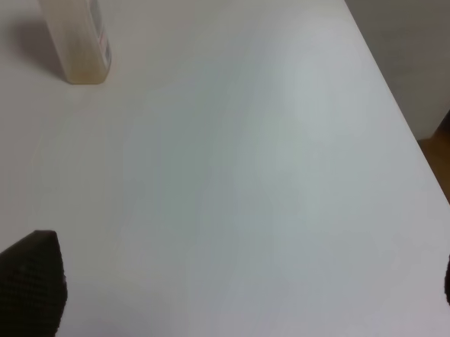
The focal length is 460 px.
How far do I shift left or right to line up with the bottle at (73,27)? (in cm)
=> 15.8 cm left
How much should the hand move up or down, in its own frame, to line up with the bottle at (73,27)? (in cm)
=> 2.2 cm up
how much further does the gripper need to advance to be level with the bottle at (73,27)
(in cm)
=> 34.1 cm
